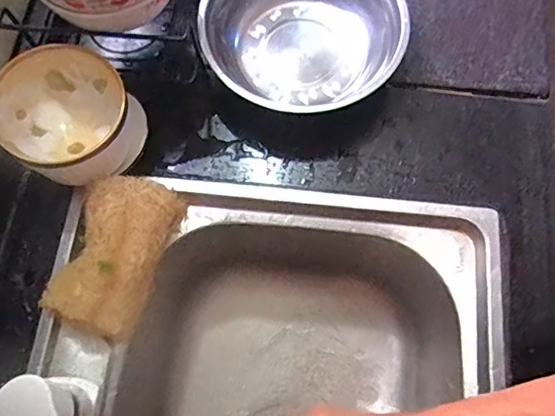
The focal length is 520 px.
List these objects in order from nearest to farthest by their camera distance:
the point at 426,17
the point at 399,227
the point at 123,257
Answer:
the point at 123,257 < the point at 399,227 < the point at 426,17

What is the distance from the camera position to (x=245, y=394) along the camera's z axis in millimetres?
627

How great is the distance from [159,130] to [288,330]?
0.965ft

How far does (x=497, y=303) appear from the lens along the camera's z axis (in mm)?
477

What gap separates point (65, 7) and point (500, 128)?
431 mm

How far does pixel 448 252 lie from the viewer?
509mm

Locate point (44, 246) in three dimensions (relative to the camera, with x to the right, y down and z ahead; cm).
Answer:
(-22.3, 3.7, 50.5)

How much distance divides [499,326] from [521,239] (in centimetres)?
9.2

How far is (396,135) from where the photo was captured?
536 mm

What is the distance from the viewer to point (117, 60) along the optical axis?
527mm

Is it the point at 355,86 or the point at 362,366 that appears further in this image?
the point at 362,366

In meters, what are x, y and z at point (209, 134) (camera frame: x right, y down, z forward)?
(-0.071, -0.077, 0.543)

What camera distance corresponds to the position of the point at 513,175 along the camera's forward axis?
1.726ft

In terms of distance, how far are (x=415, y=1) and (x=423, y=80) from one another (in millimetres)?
98

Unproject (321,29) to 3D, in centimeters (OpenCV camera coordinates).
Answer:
(4.8, -19.8, 57.3)

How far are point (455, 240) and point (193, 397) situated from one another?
1.157 ft

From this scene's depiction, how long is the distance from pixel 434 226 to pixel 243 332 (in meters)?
0.28

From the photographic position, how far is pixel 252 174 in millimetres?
526

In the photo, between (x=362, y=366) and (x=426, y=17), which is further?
(x=362, y=366)

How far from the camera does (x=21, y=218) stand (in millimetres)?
495

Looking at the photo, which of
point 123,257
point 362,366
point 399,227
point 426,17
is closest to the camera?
point 123,257

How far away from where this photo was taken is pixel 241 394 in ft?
2.06
